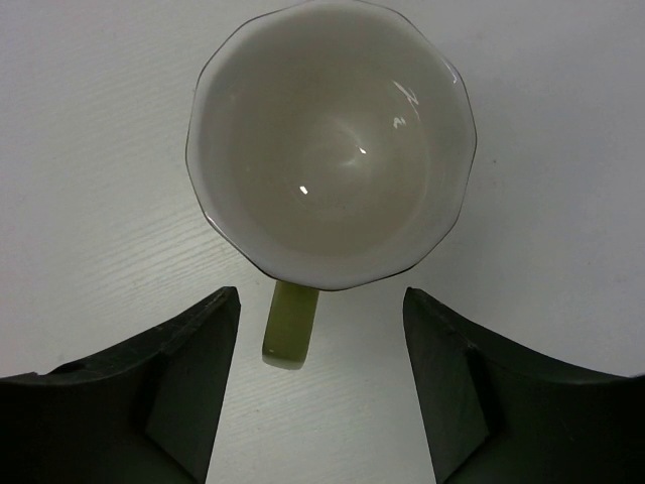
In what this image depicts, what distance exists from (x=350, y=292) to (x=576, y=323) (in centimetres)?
13.5

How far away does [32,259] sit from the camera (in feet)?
0.754

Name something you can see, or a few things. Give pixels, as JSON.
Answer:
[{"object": "white cup", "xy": [331, 141]}]

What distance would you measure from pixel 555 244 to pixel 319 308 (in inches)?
5.56

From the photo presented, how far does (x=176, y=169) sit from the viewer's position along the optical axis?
0.225m

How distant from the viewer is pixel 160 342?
0.091 metres

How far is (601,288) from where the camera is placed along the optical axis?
0.229 meters

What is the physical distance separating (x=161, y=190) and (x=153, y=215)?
0.050 ft

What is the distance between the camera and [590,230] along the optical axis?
227 millimetres

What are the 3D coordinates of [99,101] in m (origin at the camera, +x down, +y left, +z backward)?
(-0.078, 0.124, -0.221)

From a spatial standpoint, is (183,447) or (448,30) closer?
(183,447)

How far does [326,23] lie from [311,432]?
0.712 ft

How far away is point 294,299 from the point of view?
14.2cm

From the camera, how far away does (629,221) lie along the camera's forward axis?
0.226 metres

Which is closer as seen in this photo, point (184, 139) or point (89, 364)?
point (89, 364)

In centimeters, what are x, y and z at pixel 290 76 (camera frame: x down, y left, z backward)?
(-5.2, 0.9, -12.5)

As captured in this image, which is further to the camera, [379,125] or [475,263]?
[475,263]

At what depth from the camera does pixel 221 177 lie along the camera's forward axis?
120 mm
